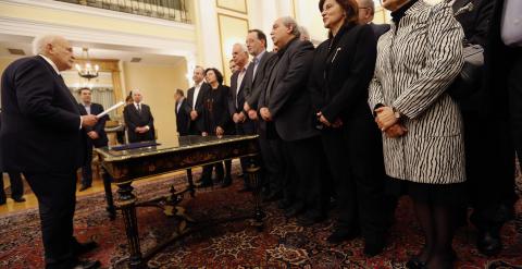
distance from camera to the white-haired man at (x=239, y=99): 3.92 m
the dark trousers at (x=488, y=168) depth from viewpoint: 2.04 m
the woman in black coat at (x=216, y=123) distance from lens: 4.34 m
depth gap the elderly man in dark suit at (x=295, y=120) vs the black leather shoe at (x=343, y=235): 0.45 m
the woman in black coat at (x=216, y=123) ↔ the white-haired man at (x=239, y=99) distance: 0.60 m
spatial distance the elderly man in dark suit at (x=295, y=120) to the dark trousers at (x=488, y=168): 1.36 m
shallower of the spot at pixel (x=17, y=26) and the spot at pixel (x=415, y=126): the spot at pixel (x=415, y=126)
3D distance between the black leather shoe at (x=343, y=235) and the woman's black handbag at (x=469, y=73): 1.27 m
